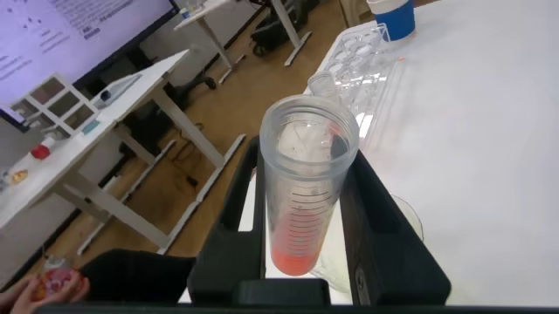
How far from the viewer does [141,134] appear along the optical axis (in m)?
2.681

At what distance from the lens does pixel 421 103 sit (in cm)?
40.0

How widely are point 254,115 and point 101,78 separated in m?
1.658

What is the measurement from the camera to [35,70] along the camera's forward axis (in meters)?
2.137

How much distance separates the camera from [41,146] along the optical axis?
1.532 meters

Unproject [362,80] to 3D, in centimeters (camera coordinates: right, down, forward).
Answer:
(13.2, -11.3, 42.3)

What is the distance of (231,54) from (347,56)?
3516 mm

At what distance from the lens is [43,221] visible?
2.548 meters

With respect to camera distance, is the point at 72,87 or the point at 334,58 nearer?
the point at 334,58

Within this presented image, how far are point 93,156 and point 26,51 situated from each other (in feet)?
3.590

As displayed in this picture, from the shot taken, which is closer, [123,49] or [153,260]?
[153,260]

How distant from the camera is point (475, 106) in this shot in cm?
35.1

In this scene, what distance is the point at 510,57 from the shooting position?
37.9 cm

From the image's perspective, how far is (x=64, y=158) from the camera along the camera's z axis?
1.283 metres

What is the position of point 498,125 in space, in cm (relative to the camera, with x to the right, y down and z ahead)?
(25.6, -3.5, 31.9)

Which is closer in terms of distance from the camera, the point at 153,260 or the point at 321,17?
the point at 153,260

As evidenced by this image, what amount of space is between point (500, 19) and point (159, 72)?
152.1cm
